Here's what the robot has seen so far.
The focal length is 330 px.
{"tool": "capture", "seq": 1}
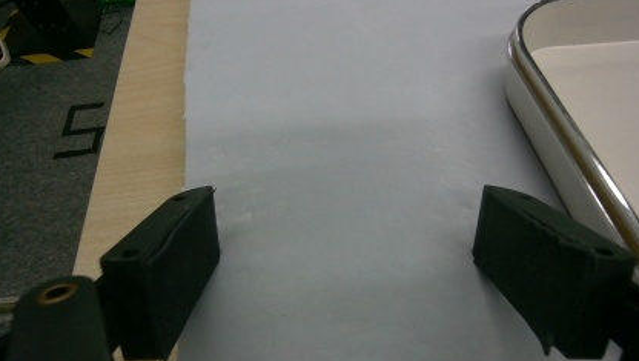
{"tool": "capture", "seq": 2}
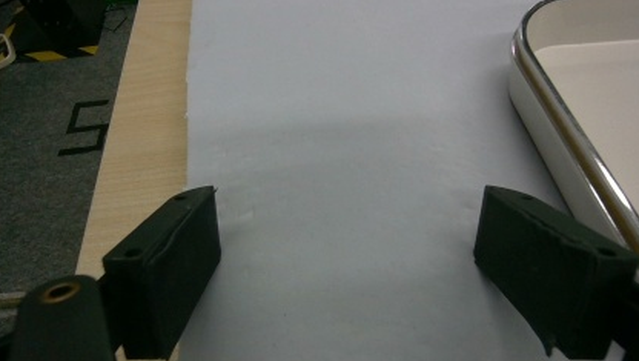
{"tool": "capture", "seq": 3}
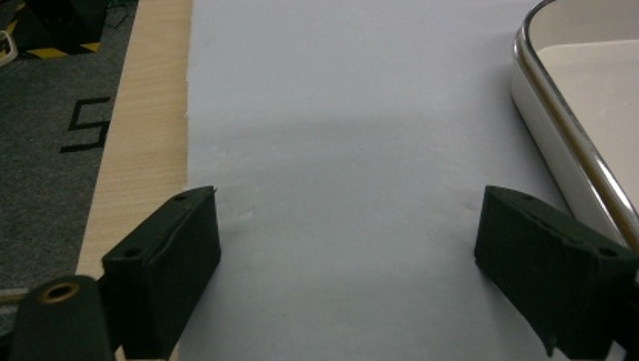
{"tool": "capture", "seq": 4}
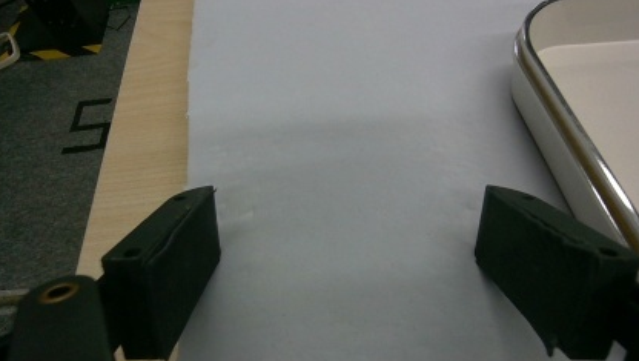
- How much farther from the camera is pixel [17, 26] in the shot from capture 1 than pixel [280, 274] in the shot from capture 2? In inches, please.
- 37.0 inches.
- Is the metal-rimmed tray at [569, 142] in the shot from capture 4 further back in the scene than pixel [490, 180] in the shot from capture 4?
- No.
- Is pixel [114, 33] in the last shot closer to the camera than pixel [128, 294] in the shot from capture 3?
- No.
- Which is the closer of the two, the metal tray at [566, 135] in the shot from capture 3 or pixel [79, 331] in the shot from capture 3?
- Pixel [79, 331] in the shot from capture 3.
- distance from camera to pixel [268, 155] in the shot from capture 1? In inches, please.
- 5.0 inches.
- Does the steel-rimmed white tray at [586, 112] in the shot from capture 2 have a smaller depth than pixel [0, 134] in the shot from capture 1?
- Yes.
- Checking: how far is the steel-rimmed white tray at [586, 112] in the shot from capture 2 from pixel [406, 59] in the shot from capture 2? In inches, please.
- 2.9 inches.
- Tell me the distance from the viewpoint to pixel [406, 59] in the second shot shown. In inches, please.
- 5.9 inches.
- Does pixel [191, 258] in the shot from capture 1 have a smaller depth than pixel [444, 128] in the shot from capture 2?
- Yes.
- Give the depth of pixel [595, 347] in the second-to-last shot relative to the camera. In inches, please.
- 2.4 inches.
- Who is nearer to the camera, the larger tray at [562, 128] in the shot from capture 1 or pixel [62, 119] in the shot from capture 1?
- The larger tray at [562, 128] in the shot from capture 1.
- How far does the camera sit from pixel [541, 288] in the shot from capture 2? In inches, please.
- 2.7 inches.
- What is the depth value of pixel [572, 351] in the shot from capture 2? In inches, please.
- 2.5 inches.
